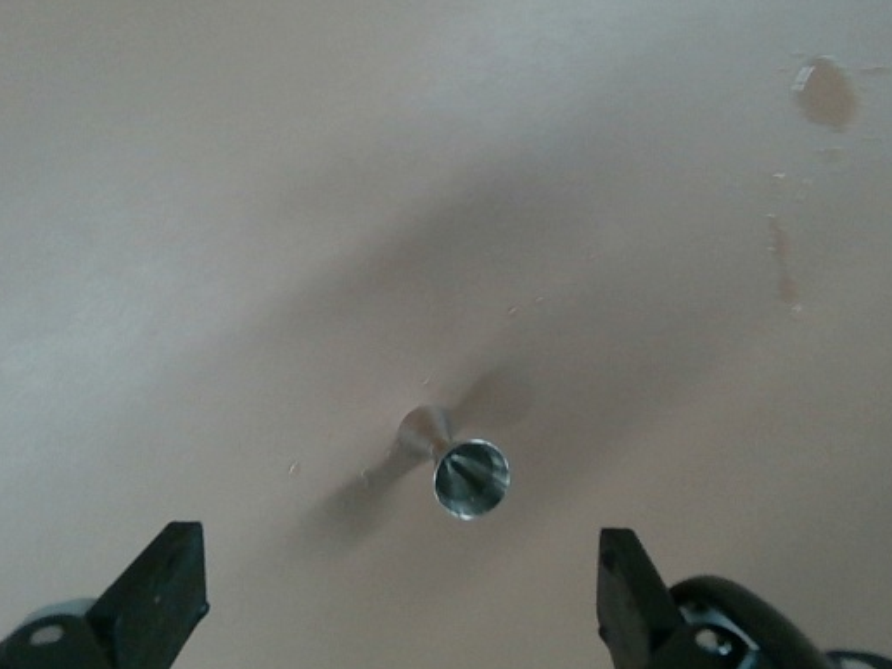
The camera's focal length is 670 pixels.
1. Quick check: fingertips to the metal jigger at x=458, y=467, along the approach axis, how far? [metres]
0.238 meters
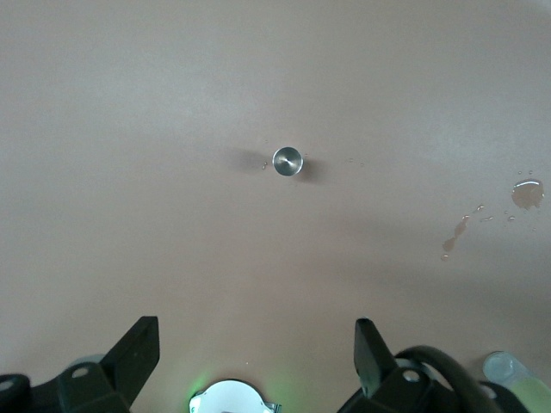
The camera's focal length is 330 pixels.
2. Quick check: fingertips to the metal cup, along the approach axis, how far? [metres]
0.397 meters
